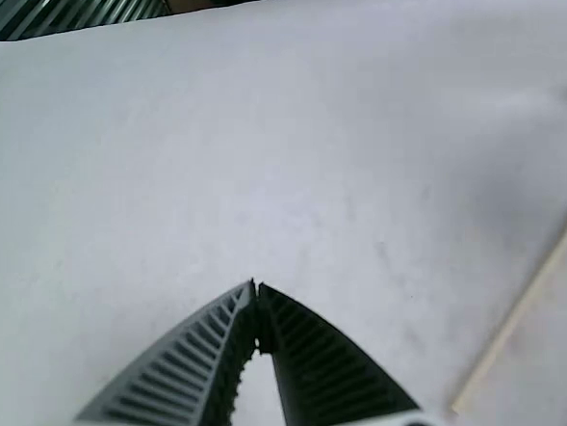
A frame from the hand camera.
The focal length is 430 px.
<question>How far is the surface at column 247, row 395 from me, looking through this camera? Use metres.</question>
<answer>0.214m.</answer>
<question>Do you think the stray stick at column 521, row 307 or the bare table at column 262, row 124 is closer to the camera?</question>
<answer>The stray stick.</answer>
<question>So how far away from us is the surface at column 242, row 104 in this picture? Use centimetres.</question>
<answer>35.6cm.</answer>
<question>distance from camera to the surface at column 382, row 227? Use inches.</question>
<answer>9.9in.</answer>
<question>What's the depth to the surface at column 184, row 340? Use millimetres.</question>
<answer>102mm.</answer>
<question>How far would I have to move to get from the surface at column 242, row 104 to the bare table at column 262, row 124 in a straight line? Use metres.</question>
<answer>0.035m.</answer>
